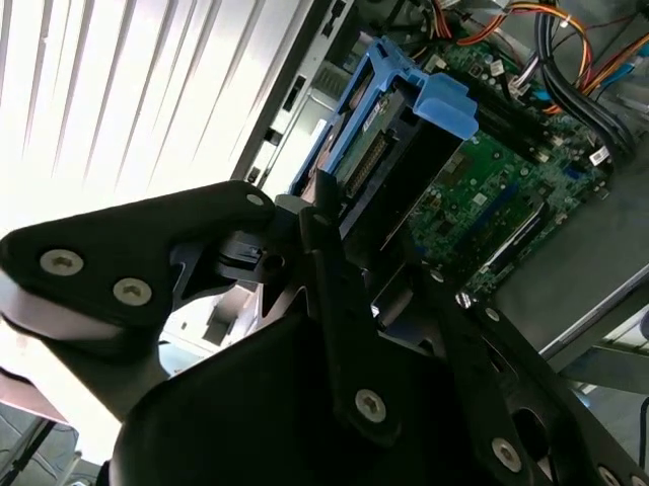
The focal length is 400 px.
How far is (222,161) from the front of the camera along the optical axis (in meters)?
0.493

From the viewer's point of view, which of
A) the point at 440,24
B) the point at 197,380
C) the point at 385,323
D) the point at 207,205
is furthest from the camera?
the point at 440,24

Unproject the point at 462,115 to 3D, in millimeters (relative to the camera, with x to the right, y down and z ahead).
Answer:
(39, -35, 113)

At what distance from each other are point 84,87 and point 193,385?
515 mm

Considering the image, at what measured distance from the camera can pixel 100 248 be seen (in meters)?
0.074

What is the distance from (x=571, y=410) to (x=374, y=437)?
2.32 inches

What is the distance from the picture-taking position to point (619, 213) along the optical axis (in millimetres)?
410

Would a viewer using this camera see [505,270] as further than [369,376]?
Yes

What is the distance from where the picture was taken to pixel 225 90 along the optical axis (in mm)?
450

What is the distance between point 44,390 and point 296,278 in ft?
0.178

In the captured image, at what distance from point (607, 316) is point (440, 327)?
343 mm

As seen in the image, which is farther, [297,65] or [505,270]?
[505,270]

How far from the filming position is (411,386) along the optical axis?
0.080m

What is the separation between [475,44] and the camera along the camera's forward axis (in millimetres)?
390

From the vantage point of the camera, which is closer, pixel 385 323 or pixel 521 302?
pixel 385 323

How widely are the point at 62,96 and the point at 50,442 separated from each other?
269.2 cm

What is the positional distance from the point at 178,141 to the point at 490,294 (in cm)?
44.6

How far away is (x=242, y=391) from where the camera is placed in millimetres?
65

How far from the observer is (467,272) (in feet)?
1.483

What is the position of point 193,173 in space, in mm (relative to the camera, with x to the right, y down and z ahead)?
(-164, -85, 504)

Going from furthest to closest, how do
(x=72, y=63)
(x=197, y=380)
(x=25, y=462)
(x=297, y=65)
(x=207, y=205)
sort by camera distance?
1. (x=25, y=462)
2. (x=72, y=63)
3. (x=297, y=65)
4. (x=207, y=205)
5. (x=197, y=380)

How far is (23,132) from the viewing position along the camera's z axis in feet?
1.623

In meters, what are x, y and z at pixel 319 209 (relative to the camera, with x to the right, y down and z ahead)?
(-0.001, -0.010, 0.121)
